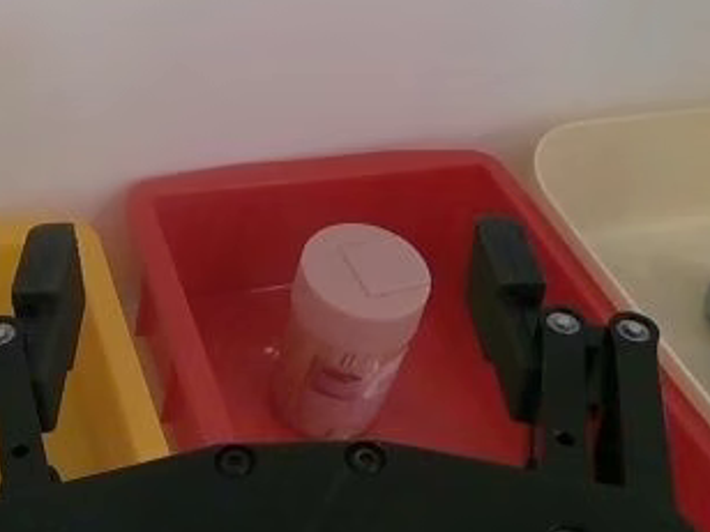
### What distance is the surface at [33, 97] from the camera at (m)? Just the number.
0.319

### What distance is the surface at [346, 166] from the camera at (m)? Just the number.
0.422

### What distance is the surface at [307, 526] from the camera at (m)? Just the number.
0.113

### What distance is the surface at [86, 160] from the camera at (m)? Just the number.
0.352

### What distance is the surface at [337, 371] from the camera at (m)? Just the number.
0.361

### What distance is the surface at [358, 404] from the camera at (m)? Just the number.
0.377

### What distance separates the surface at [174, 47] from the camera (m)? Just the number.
0.338

